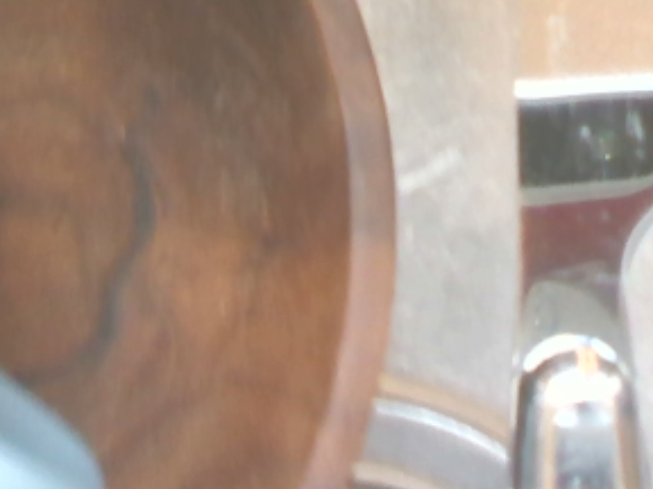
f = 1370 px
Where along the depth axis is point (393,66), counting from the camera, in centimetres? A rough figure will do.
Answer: 24cm from the camera.
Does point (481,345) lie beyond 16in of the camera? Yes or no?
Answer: No.
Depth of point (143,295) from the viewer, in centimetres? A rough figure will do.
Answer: Close to 22cm.
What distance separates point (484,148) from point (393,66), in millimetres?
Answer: Around 21mm.
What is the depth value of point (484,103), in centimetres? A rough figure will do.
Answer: About 24cm.
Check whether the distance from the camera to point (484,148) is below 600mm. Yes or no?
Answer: Yes.
